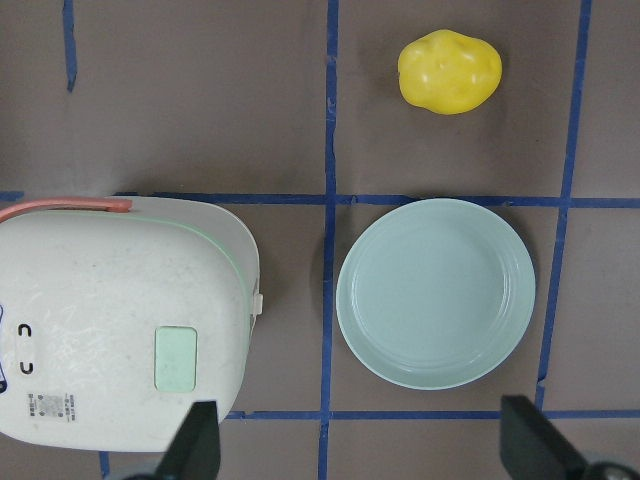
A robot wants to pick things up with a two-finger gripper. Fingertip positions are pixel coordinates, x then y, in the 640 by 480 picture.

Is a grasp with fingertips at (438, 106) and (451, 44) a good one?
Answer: No

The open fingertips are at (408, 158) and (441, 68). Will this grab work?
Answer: No

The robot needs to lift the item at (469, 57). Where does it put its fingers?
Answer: [[432, 124], [458, 26]]

